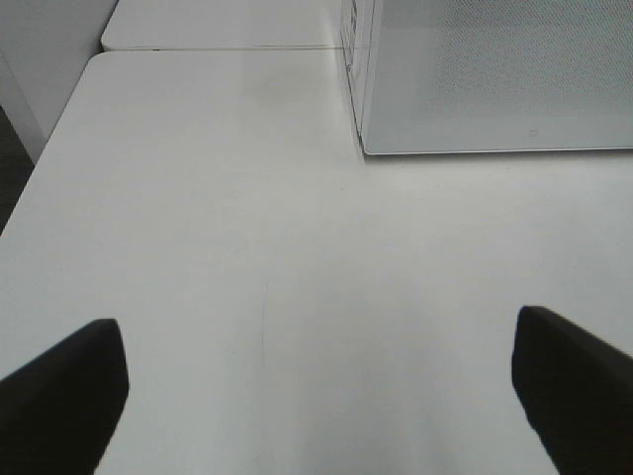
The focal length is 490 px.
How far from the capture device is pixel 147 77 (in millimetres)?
678

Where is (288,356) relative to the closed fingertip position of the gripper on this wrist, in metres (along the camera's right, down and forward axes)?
(-0.022, 0.083, 0.279)

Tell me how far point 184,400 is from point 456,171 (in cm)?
36.7

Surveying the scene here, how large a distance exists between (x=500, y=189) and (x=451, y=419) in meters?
0.265

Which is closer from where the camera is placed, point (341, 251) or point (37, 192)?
point (341, 251)

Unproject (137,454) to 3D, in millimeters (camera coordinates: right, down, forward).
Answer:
(-125, 169, 349)

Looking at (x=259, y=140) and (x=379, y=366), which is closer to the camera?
(x=379, y=366)

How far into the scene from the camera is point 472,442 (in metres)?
0.357

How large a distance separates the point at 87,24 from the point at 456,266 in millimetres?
610

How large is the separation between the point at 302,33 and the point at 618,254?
53.4 cm

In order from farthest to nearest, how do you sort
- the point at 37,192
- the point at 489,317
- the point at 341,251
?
the point at 37,192
the point at 341,251
the point at 489,317

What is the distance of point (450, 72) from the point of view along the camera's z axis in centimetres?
48.0

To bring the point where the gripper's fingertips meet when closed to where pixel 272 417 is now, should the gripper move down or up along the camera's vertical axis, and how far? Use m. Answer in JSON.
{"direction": "down", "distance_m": 0.119}

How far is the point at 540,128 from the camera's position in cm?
53.9

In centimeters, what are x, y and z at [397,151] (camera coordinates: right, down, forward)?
(9.3, -7.3, 55.3)

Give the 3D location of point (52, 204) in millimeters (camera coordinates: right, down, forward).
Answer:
(-273, -12, 514)

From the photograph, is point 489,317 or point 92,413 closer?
point 92,413

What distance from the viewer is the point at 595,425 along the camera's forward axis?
0.295 ft

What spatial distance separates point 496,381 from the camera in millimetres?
387

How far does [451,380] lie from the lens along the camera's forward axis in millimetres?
388

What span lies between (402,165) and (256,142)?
17.5cm

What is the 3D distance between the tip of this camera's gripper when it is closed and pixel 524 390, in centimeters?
5.1

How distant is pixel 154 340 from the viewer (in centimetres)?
40.9

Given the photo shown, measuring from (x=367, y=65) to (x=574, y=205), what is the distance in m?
0.263

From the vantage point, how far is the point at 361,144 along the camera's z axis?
0.573m

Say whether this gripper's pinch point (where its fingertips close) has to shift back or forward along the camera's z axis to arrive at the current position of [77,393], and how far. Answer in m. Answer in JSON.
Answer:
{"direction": "back", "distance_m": 0.022}

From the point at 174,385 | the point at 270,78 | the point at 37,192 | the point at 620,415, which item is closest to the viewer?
the point at 620,415
